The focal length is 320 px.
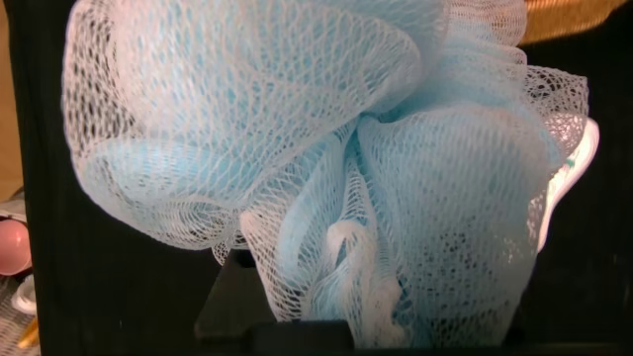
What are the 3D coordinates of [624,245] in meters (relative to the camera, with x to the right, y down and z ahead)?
(0.261, 0.057, 0.264)

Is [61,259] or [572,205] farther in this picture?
[61,259]

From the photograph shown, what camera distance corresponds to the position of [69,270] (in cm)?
31.1

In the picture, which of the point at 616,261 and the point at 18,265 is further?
the point at 18,265

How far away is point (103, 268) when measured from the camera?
308 mm

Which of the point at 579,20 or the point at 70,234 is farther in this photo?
the point at 70,234

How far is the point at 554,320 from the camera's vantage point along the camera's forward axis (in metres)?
0.263

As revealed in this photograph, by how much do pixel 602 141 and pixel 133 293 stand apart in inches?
17.51

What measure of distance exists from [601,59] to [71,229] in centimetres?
51.8

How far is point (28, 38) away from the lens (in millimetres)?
334

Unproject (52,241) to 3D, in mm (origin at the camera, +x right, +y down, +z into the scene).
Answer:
(-257, 65, 315)

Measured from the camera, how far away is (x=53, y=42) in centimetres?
33.1

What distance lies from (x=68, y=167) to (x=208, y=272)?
180 mm

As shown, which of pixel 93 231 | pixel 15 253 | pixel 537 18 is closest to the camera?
pixel 537 18

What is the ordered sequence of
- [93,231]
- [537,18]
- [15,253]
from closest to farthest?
[537,18] < [93,231] < [15,253]

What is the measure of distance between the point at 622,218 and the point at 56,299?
0.519 meters

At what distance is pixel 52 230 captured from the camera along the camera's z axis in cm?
31.6

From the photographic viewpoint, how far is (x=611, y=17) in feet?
0.914

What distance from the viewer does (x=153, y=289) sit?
30.1 cm

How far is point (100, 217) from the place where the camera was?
31.3 centimetres

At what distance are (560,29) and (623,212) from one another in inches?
6.48

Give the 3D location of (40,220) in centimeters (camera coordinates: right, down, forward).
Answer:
(-27.2, 4.4, 31.8)

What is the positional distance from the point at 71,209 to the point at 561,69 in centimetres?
47.9
